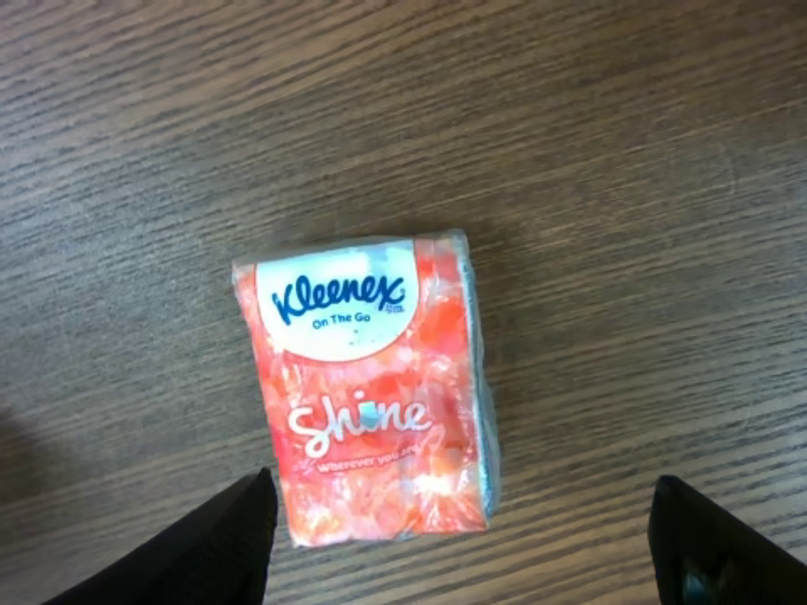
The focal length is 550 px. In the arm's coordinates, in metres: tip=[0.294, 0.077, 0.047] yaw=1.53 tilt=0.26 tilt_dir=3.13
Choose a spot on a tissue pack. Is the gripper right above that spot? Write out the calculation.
Tissue pack: at (370, 395)
Spot straight below the gripper: (463, 424)
Gap right in the image ≈ -0.021 m
Gap up in the image ≈ 0.007 m
Image right, in the arm's axes = (cos(yaw), sin(yaw)) = (cos(1.53), sin(1.53)) = (0.041, 0.999)
Image up, in the arm's axes = (-sin(yaw), cos(yaw)) = (-0.999, 0.041)
Move = gap right × image right + gap up × image up = -0.021 × (0.041, 0.999) + 0.007 × (-0.999, 0.041) = (-0.008, -0.021) m
Target = tip + move = (0.294, 0.077) + (-0.008, -0.021) = (0.286, 0.056) m
Length of the move = √((-0.008)² + (-0.021)²) = 0.022 m
Lined up (within 0.02 m)? 0.022 ≥ 0.02, so no
